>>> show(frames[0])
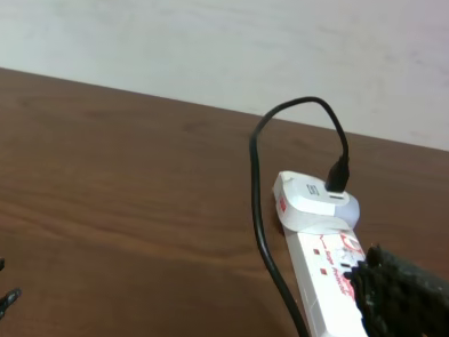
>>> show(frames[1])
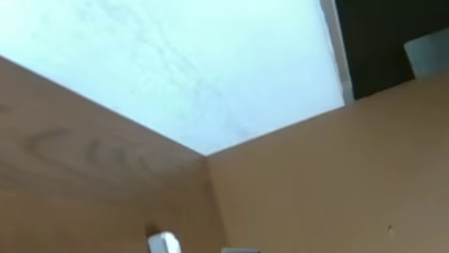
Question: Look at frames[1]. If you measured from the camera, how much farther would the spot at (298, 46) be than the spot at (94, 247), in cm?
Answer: About 16.4 centimetres.

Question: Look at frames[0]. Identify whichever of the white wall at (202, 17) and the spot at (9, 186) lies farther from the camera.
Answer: The white wall at (202, 17).

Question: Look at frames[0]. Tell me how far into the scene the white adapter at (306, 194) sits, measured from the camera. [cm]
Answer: About 37.6 centimetres.

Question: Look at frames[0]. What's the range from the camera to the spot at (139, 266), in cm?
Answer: About 30.3 centimetres.

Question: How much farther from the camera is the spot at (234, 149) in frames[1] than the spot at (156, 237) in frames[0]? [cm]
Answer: 89.0 centimetres.

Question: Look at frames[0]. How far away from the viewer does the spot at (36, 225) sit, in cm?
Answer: About 30.9 centimetres.

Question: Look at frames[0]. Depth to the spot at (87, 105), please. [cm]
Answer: About 52.3 centimetres.

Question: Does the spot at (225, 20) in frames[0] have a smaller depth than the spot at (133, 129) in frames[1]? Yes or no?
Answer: Yes.

